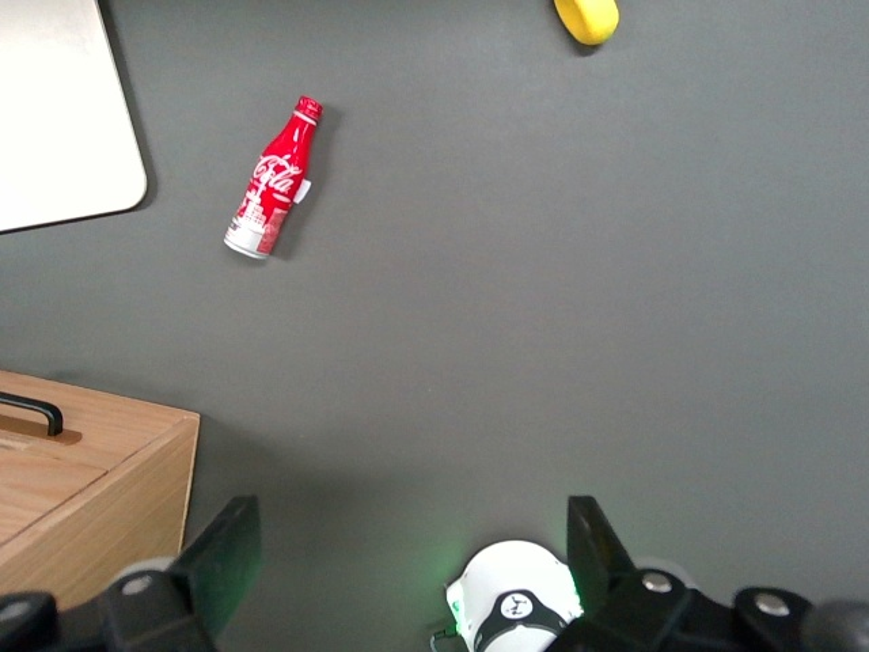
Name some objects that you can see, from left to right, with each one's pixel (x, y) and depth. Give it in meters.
silver laptop: [69, 147]; 0.612 m
wooden box: [82, 504]; 0.489 m
red cola bottle: [277, 182]; 0.576 m

